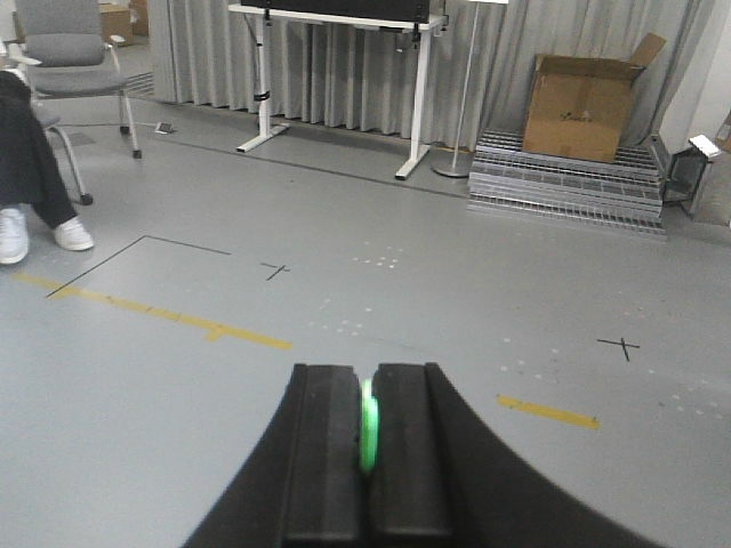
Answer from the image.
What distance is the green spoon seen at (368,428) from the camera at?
10.3 cm
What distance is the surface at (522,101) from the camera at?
355.5 cm
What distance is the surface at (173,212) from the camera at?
261.5 cm
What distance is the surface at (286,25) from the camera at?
374.5 cm
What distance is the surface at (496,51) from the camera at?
344.1 cm
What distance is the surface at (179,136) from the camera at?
362.4 cm
